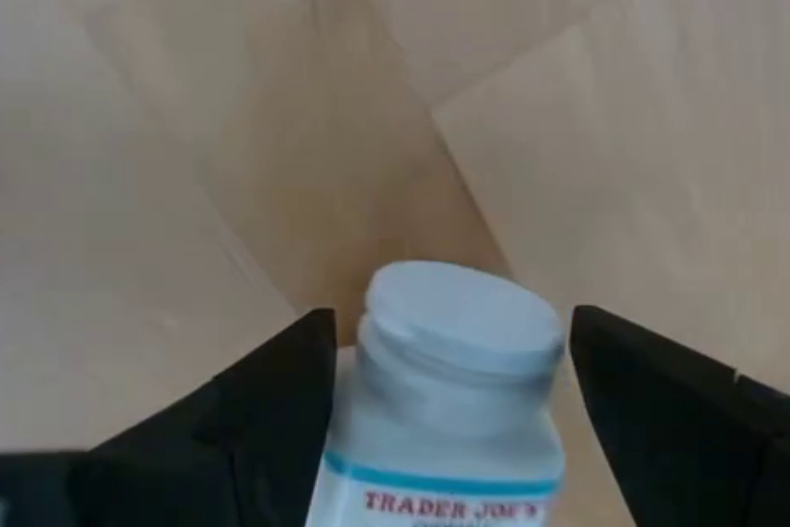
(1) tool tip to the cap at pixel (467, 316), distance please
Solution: 10 mm
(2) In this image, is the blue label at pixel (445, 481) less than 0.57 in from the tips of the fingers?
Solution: nope
